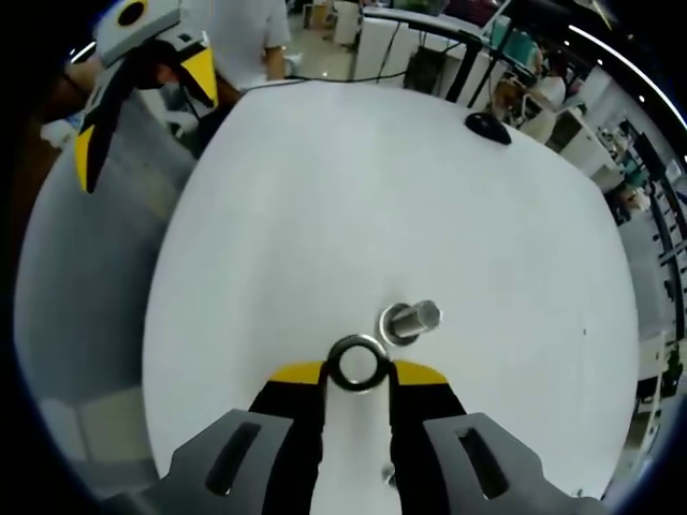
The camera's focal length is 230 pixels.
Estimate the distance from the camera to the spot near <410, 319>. I'd estimate 13.3 cm.
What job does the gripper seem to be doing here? It seems to be moving a metal ring, perhaps to place it over the metal post.
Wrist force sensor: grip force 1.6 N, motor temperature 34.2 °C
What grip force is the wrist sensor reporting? The reported grip force is 1.6 N.
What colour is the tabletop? The tabletop is white.
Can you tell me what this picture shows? A gripper with black and yellow fingertips holds a metal ring over a white table, near a short metal cylinder standing on a round base, with another gripper at the upper left and a busy room behind.
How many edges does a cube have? Twelve edges
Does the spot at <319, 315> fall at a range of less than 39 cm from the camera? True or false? true
